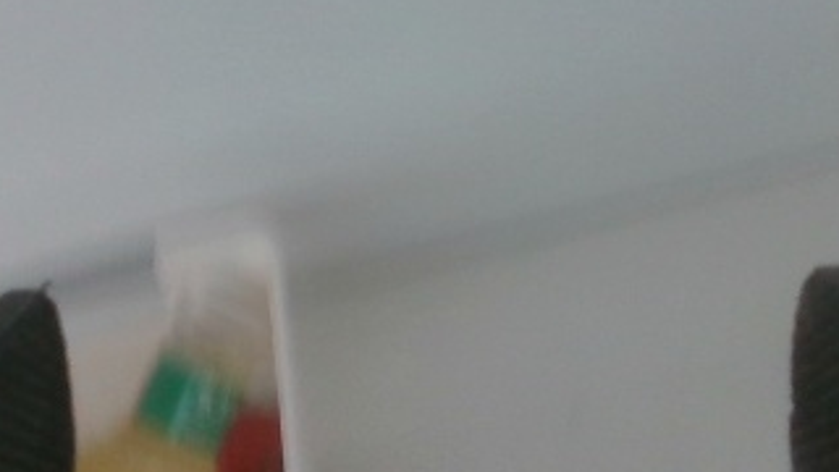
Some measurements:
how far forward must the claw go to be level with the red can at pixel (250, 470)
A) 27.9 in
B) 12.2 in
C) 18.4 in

B)

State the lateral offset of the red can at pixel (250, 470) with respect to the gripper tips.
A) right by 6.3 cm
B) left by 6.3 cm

B)

